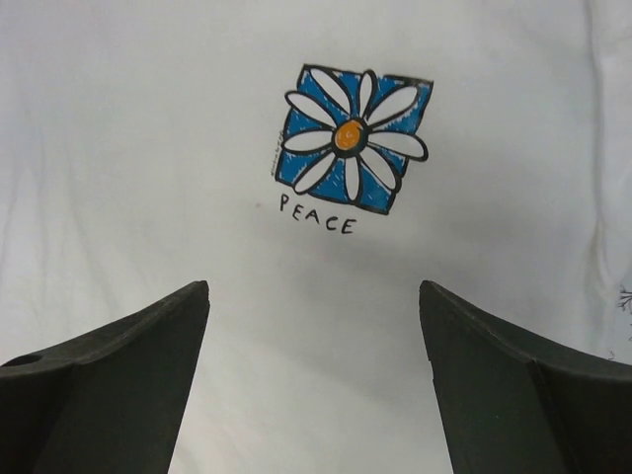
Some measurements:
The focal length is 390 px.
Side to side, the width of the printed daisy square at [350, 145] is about 8.1 cm.
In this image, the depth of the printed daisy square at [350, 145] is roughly 21.0 cm.
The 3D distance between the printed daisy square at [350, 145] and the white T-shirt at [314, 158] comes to 2.2 cm.
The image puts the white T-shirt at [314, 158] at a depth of 21.9 cm.
